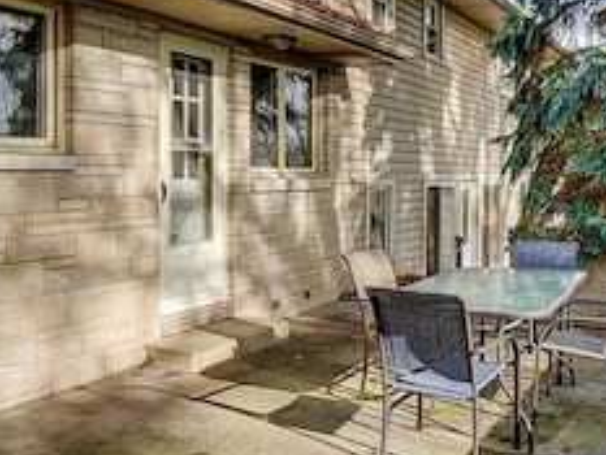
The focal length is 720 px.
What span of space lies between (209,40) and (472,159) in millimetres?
7985

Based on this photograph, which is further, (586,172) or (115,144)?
(586,172)

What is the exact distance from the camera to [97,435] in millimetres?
4817

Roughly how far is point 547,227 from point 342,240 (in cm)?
262

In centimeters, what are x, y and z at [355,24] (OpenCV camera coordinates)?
(57, -216, 752)

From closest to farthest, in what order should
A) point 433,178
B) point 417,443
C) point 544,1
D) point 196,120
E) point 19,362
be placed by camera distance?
point 417,443 → point 19,362 → point 196,120 → point 544,1 → point 433,178

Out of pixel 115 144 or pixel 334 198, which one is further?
pixel 334 198

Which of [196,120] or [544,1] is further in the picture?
[544,1]

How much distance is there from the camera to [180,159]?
681cm

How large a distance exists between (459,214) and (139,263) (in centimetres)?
817

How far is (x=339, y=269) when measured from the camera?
30.6 ft

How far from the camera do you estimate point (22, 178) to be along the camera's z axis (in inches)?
210

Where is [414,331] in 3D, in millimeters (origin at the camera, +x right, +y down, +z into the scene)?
(636, 570, 3982)

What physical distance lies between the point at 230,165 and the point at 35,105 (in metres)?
2.09

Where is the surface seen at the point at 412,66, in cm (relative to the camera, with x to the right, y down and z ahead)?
(171, -250, 1088)

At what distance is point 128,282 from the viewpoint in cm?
621

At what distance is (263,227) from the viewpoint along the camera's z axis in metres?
7.83

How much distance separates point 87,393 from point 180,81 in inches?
109

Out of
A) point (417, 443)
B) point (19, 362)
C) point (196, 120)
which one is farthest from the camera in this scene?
point (196, 120)

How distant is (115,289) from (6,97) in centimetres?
166

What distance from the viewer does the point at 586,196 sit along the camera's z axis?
7764 mm

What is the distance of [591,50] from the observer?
752 cm

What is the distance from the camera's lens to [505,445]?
4.40 metres
